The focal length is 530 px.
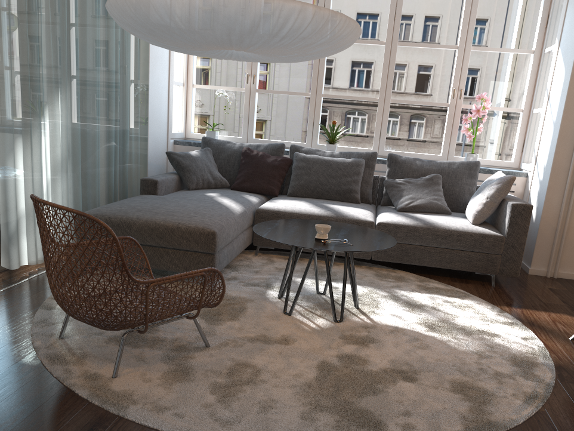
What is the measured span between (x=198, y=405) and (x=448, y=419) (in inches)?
38.7

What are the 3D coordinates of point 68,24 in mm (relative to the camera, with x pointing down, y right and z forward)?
(-1230, -1418, 3525)

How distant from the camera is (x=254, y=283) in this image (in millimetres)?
3551

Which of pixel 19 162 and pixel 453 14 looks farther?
pixel 453 14

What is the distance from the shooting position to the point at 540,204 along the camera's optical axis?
4480 mm

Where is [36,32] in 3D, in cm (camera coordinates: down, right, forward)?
(-108, -148, 322)

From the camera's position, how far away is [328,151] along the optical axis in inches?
198

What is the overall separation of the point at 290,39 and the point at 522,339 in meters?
2.07

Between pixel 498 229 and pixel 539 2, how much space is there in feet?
175

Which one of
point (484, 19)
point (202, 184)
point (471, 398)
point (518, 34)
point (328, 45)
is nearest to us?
point (471, 398)

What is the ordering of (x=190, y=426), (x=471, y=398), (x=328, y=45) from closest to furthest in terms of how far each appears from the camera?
(x=190, y=426)
(x=471, y=398)
(x=328, y=45)

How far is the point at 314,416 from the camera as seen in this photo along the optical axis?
197 centimetres

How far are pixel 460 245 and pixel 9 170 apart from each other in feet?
10.1

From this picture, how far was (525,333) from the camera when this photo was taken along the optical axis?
3.03m

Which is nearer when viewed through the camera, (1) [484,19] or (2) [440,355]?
(2) [440,355]

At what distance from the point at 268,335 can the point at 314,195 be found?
7.31ft

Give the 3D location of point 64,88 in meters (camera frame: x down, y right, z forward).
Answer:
(-0.83, -1.46, 3.53)

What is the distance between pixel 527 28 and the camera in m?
49.9

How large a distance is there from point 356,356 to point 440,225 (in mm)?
1837

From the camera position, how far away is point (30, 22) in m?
3.15

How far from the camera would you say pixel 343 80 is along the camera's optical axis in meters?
59.8

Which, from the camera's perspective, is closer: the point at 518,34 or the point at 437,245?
the point at 437,245

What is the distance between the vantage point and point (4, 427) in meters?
1.76
